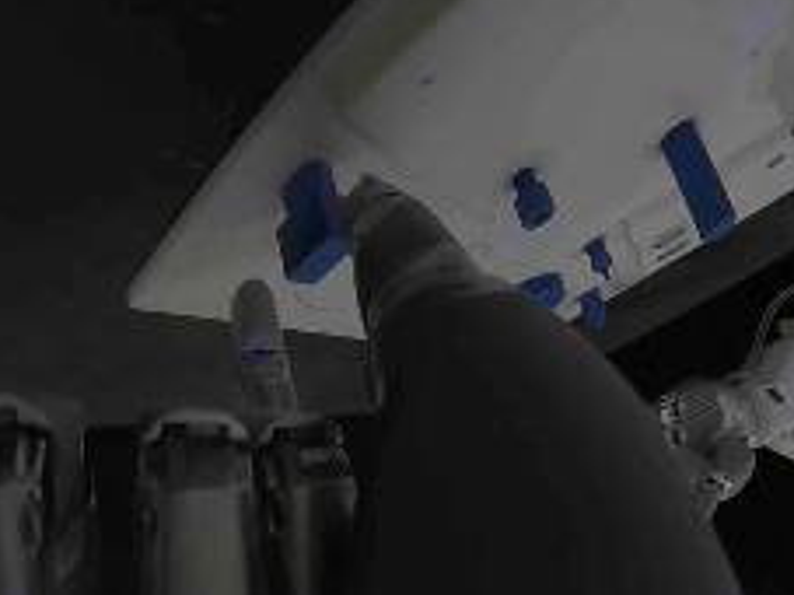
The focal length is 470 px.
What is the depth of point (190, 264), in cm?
16.8
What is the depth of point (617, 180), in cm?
18.0
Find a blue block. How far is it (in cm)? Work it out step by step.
Position in the image: (694, 169)
Edges: (675, 129), (723, 235)
Size in pixels = √((723 - 675)² + (235 - 129)²) = 116 px
Real size ≈ 3.8 cm
Distance = focal length × real size / size in pixels = 470 × 3.8 / 116 = 15.4 cm
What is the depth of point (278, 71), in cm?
11.7
